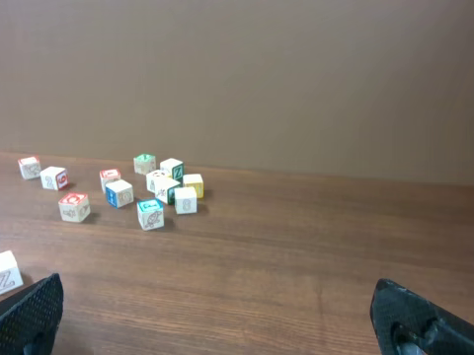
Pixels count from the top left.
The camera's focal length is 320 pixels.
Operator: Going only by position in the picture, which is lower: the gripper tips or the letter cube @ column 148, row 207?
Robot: the gripper tips
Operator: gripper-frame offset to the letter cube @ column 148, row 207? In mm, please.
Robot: left by 94 mm, down by 146 mm, forward by 303 mm
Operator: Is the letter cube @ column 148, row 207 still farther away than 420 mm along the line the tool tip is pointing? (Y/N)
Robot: N
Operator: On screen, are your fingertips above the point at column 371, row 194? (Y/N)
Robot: N
